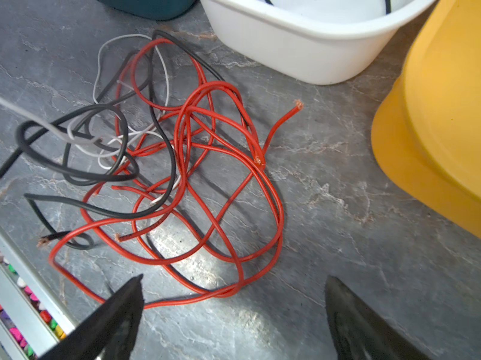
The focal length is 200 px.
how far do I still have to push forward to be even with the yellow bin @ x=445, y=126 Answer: 3 inches
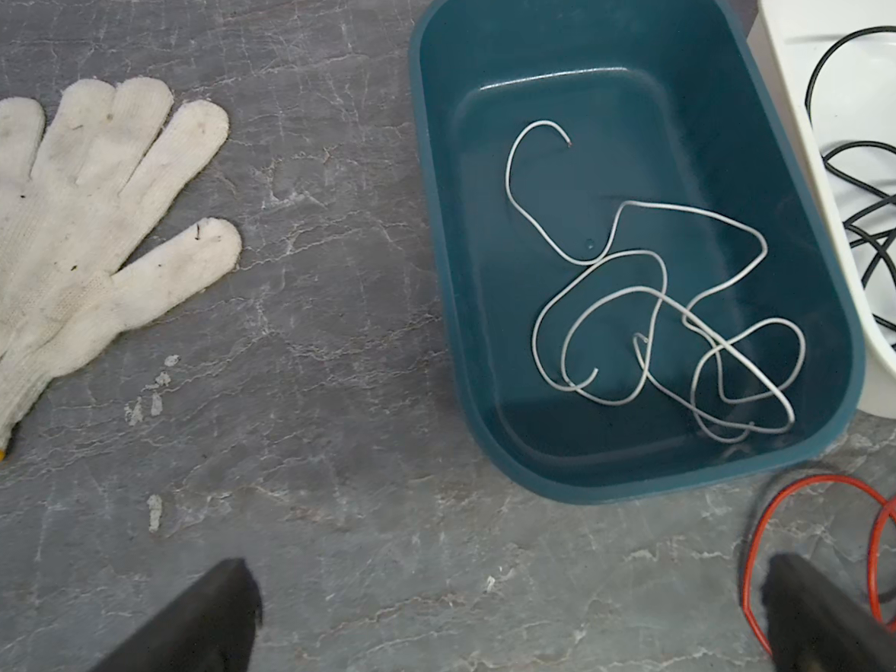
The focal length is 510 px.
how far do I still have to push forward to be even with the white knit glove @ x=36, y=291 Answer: 7 inches
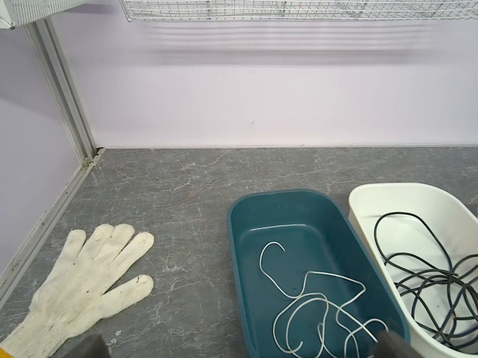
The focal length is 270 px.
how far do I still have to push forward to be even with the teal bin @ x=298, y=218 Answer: 12 inches
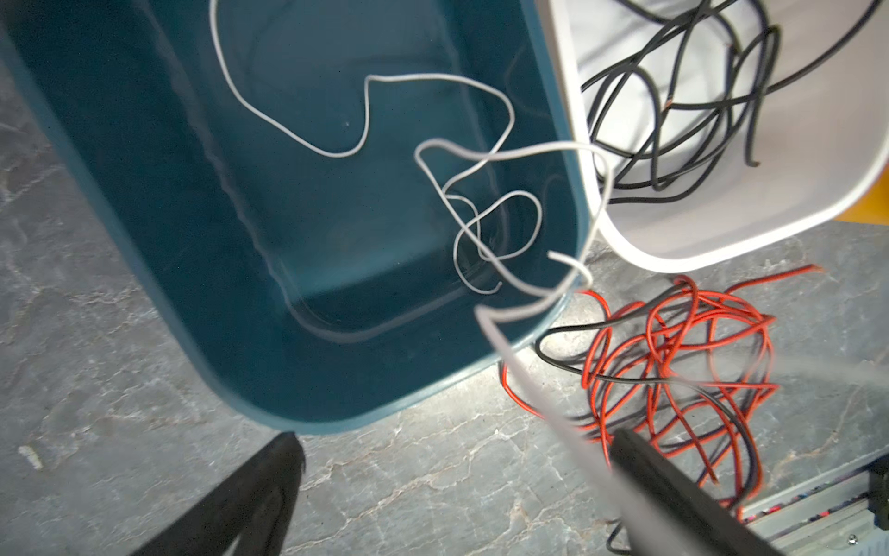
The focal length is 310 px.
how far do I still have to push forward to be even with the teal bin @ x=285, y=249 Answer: 4 inches
